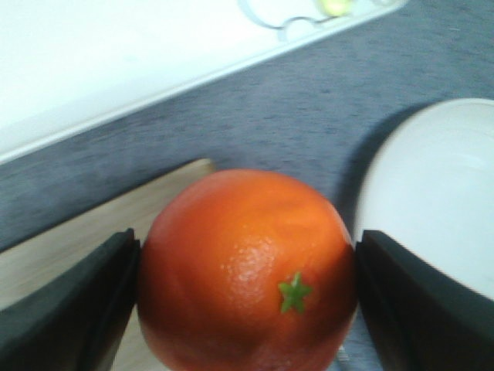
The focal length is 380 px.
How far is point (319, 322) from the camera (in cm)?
9.1
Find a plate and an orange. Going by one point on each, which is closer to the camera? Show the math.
Plate: at (428, 191), depth ≈ 25.5 cm
Orange: at (248, 274), depth ≈ 8.7 cm
Comparison: 8.7 < 25.5
Closer to the camera: orange
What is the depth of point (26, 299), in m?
0.073
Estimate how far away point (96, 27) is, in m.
0.218
